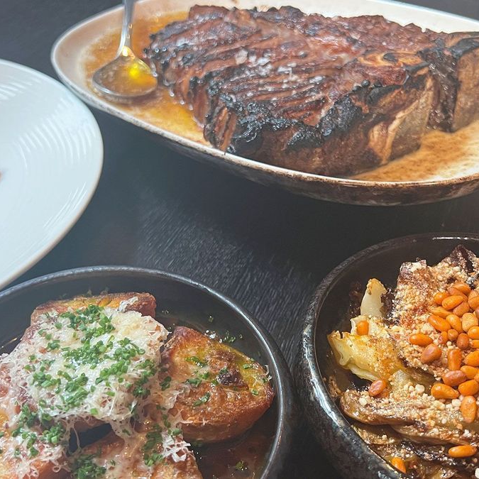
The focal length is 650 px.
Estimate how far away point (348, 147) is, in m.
0.369
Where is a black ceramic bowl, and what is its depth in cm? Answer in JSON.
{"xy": [68, 283], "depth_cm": 28.2}
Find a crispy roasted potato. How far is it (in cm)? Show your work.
Position in the image: (130, 453)
Opposite edges: (75, 456), (198, 468)
Apparent size = sqrt((198 - 75)^2 + (468 - 456)^2) = 124 px
True size ≈ 4.5 cm
Depth = focal length * true size / apparent size = 650 * 4.5 / 124 = 23.6 cm
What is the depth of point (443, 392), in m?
0.246
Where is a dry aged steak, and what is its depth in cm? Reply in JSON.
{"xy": [326, 83], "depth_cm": 38.6}
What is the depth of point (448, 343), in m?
0.258
